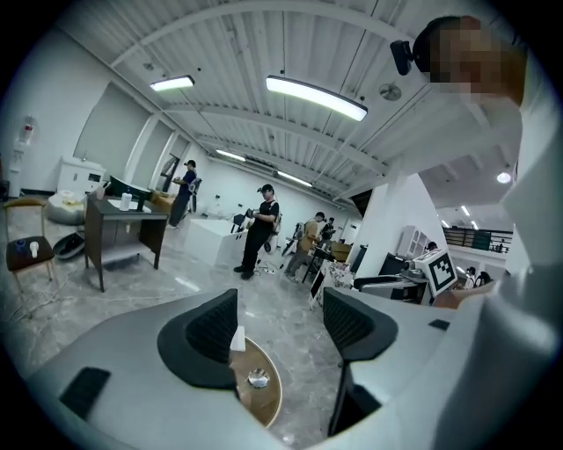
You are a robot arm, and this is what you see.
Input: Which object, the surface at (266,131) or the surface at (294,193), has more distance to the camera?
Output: surface at (294,193)
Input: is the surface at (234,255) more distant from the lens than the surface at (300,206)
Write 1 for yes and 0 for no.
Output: 0
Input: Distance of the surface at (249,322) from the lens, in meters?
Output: 1.26
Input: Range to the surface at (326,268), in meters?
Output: 2.10
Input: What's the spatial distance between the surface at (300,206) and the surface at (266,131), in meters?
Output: 2.83
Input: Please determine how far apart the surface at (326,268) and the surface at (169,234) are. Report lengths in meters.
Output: 3.27
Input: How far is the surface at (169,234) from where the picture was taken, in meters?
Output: 2.40
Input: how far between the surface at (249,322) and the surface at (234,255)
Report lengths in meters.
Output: 1.86
